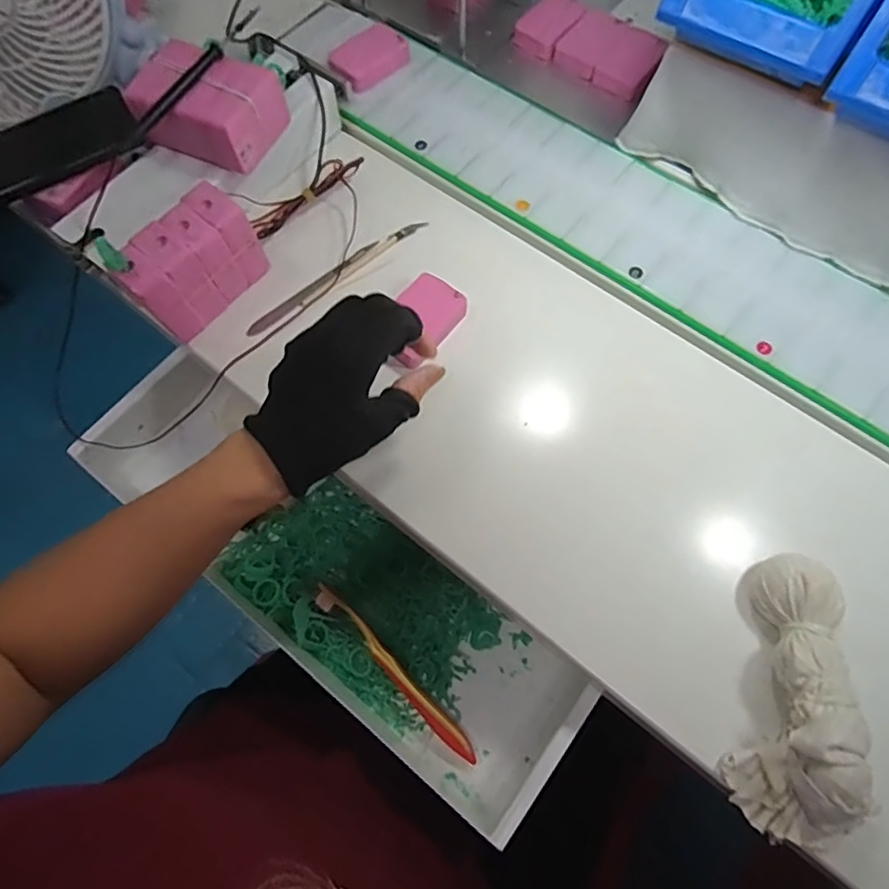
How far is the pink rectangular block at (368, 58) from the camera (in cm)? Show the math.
Edges: (339, 75), (401, 34)
True span parallel to the image plane ≈ 7.1 cm
Span in pixels = √((401 - 339)² + (75 - 34)²) = 74 px
Focal length ≈ 560 px
Depth = focal length × true span / span in pixels = 560 × 7.1 / 74 = 53.7 cm
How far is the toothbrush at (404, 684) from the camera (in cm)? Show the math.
Edges: (317, 588), (476, 761)
True span parallel to the image plane ≈ 18.9 cm
Span in pixels = √((476 - 317)² + (761 - 588)²) = 235 px
Depth = focal length × true span / span in pixels = 560 × 18.9 / 235 = 45.0 cm
